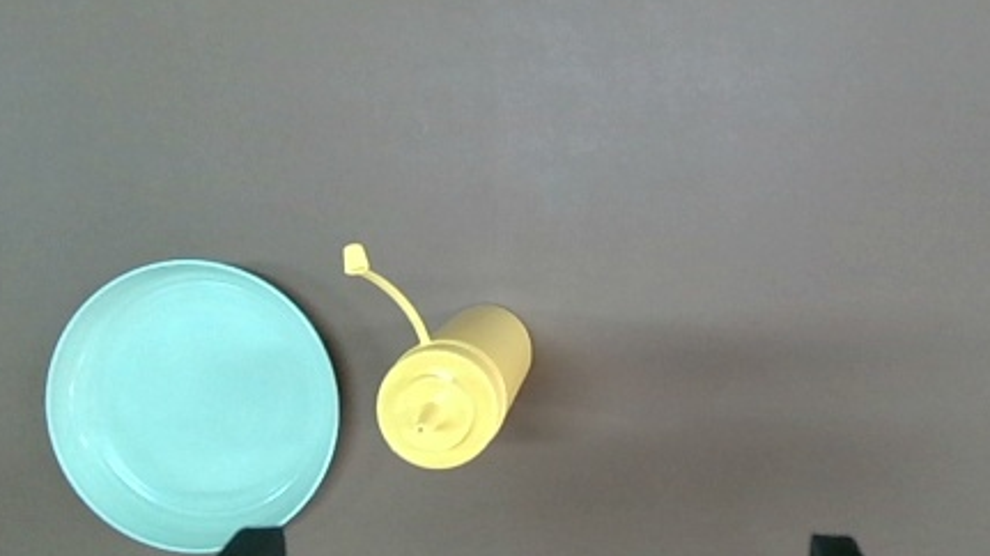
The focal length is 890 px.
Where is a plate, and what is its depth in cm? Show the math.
Position in the image: (191, 389)
Edge pixels: (56, 456), (325, 351)
Size in the image = sqrt((325 - 56)**2 + (456 - 351)**2) = 289 px
Actual size ~ 19.6 cm
Depth = focal length * actual size / size in the image = 890 * 19.6 / 289 = 60.4 cm
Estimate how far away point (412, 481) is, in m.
0.614
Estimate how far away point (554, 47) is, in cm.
59.6
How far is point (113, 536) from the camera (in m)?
0.621
